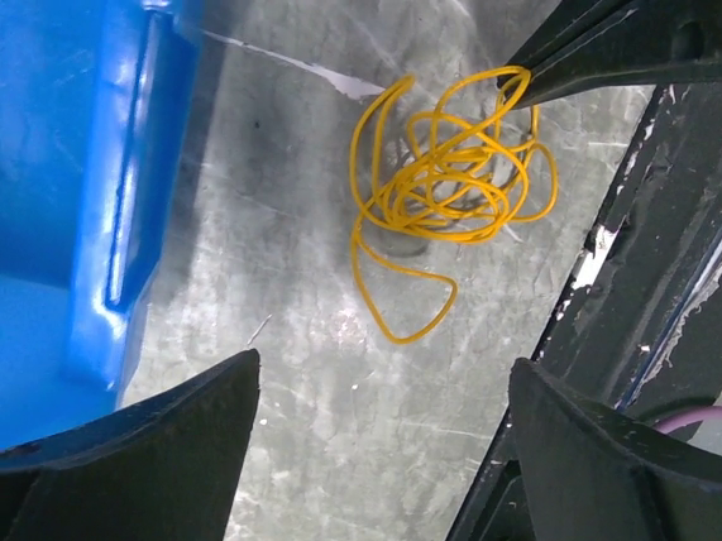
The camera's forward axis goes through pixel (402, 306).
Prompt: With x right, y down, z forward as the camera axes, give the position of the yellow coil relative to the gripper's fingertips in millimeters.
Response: (6, -56, 41)

